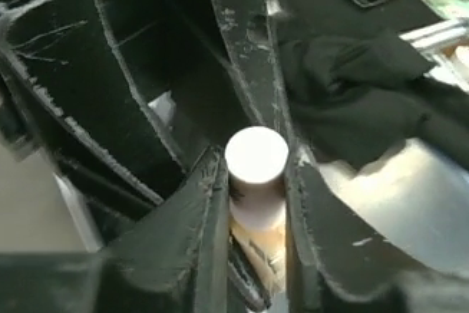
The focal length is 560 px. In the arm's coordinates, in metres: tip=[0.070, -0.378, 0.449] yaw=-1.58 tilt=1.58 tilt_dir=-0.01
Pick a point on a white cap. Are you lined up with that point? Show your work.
White cap: at (257, 157)
Going straight down, the gripper lands: below the image
Error right in the image ≈ -0.003 m
Error up in the image ≈ -0.011 m, ignoring height (the point only appears above the landing spot because of the viewpoint)
Image right, in the arm's axes = (cos(yaw), sin(yaw)) = (cos(-1.58), sin(-1.58)) = (-0.009, -1.000)
Image up, in the arm's axes = (-sin(yaw), cos(yaw)) = (1.000, -0.009)
Move = error right × image right + error up × image up = -0.003 × (-0.009, -1.000) + (-0.011) × (1.000, -0.009) = (-0.011, 0.003) m
New position = tip + move = (0.070, -0.378) + (-0.011, 0.003) = (0.059, -0.375) m
Distance to move = √((-0.011)² + 0.003²) = 0.011 m
Lined up (within 0.02 m)? 0.011 < 0.02, so yes
